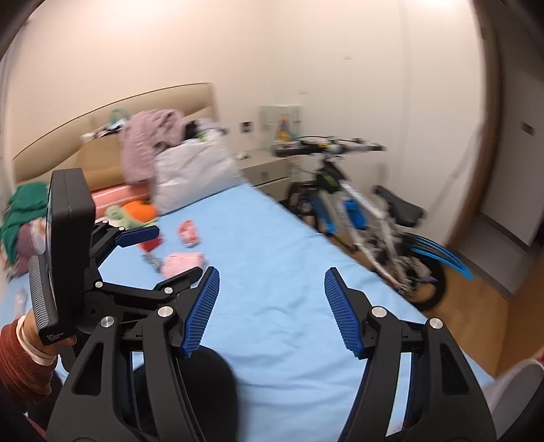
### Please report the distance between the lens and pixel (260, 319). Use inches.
Roughly 18.5 in from the viewpoint.

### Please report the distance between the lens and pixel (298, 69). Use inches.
Roughly 48.4 in from the viewpoint.

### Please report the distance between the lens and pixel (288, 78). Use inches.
Roughly 52.9 in from the viewpoint.

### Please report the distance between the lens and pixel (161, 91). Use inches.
Roughly 42.4 in from the viewpoint.

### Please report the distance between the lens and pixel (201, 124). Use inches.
Roughly 39.1 in from the viewpoint.

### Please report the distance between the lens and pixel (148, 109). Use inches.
Roughly 41.3 in from the viewpoint.

